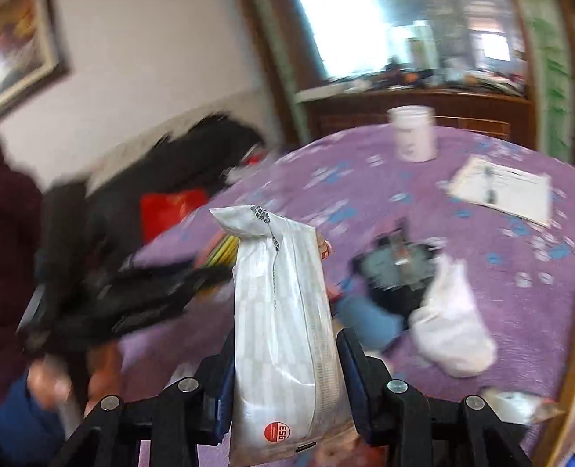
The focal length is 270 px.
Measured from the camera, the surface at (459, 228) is 0.291 metres away.
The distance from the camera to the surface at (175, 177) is 1.309 metres.
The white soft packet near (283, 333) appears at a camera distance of 0.092 metres.
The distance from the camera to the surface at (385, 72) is 1.104 metres.
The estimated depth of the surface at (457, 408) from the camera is 0.057 metres.
